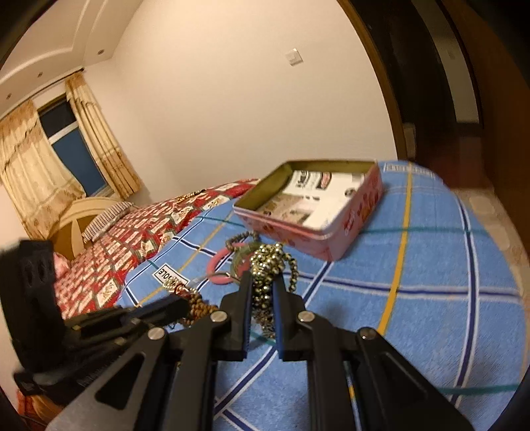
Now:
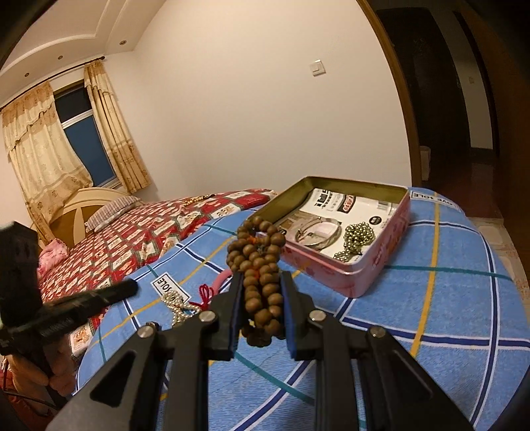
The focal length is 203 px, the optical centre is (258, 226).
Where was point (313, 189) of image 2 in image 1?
[293, 172]
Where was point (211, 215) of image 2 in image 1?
[203, 207]
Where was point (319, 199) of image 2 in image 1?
[299, 180]
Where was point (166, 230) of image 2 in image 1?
[162, 227]
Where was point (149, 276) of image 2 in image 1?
[151, 269]
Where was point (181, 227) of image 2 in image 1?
[176, 222]
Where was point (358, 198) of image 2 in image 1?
[333, 174]
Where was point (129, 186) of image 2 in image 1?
[121, 192]
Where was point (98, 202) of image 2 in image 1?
[93, 211]
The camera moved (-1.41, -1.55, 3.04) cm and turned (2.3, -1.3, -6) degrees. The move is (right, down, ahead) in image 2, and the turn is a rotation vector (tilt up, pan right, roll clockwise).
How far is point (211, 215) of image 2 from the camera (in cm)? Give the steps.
Same point in image 1: (203, 207)
Lens distortion: small
Corrected for the turn = (203, 207) rotated by (-2.3, 1.3, 6) degrees = (210, 210)
Shift in y = 210 − 215 = -5 px, too small to triangulate
Depth by eye ≈ 55.7 cm
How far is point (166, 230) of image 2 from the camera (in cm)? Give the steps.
Same point in image 1: (162, 227)
Lens distortion: too large to triangulate
Depth by eye ≈ 55.2 cm
